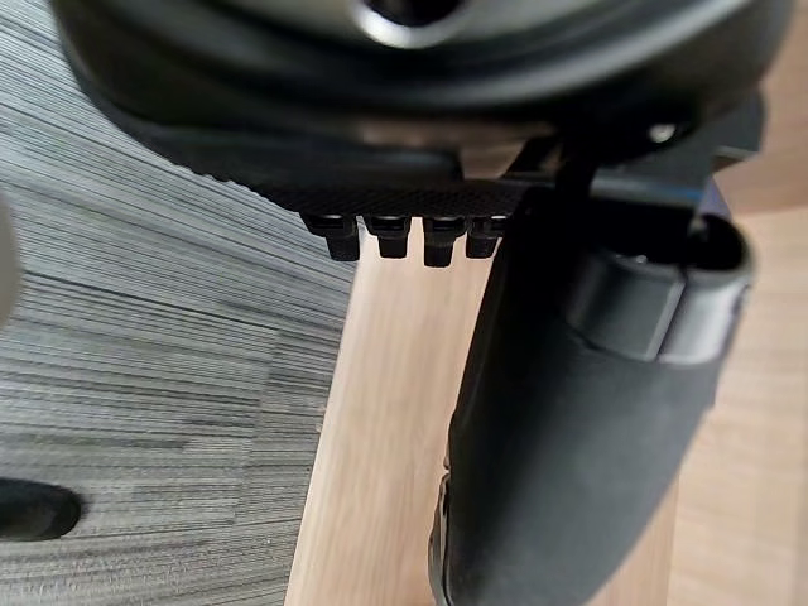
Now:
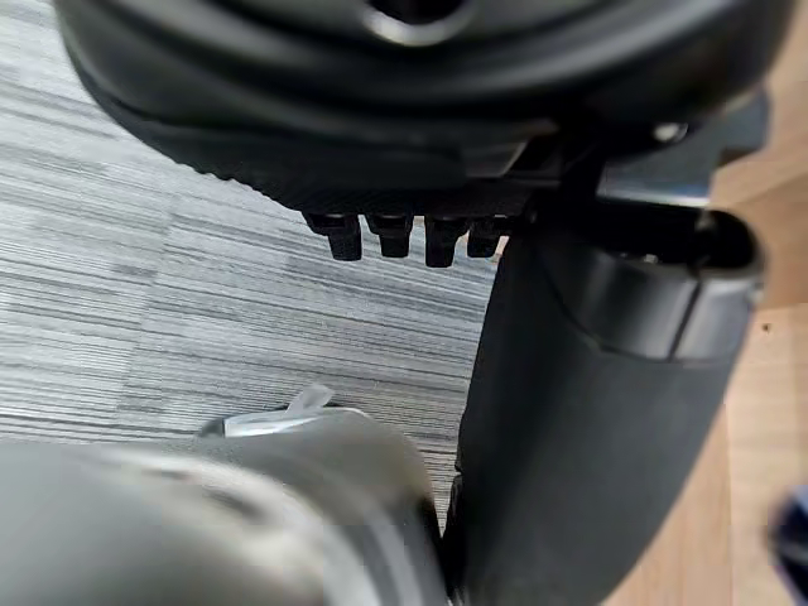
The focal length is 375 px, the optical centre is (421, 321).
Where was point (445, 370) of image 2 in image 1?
[254, 240]
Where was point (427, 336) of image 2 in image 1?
[238, 201]
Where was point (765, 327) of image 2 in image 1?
hidden
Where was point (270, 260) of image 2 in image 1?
[44, 62]
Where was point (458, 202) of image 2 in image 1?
on the gripper
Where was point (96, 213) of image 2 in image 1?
out of view
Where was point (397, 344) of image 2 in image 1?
[201, 200]
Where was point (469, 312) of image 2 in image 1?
hidden
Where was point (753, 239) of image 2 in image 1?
on the gripper
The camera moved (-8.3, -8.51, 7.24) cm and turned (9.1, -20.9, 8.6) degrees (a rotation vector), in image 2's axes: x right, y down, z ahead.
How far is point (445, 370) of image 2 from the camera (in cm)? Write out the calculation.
Same point in image 1: (254, 240)
Lens distortion: small
Without the rotation = (254, 240) rotated by (-9.1, 20.9, -8.6) degrees = (397, 319)
Disparity in y = 319 − 370 = -51 px
Pixels from centre = 319 − 321 = -2 px
Depth = (focal length × move down − pixels from centre × move ahead) / disparity = (375 × (-8.51) − (-2) × 7.24) / (-51) = (-3191.25 − (-14.48)) / (-51) = -3176.77 / (-51) = 62.3 cm
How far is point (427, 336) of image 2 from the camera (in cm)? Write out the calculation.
Same point in image 1: (238, 201)
Lens distortion: small
Without the rotation = (238, 201) rotated by (-9.1, 20.9, -8.6) degrees = (381, 288)
Disparity in y = 288 − 336 = -48 px
Pixels from centre = 288 − 321 = -33 px
Depth = (focal length × move down − pixels from centre × move ahead) / disparity = (375 × (-8.51) − (-33) × 7.24) / (-48) = (-3191.25 − (-238.92)) / (-48) = -2952.33 / (-48) = 61.5 cm
